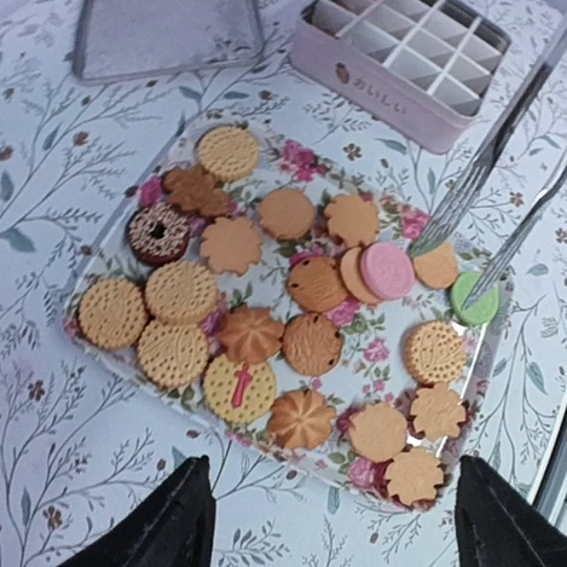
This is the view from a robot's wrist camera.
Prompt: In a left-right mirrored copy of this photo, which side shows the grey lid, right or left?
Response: right

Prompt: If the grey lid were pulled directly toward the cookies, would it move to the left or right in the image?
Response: right

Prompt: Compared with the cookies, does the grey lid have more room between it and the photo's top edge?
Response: no

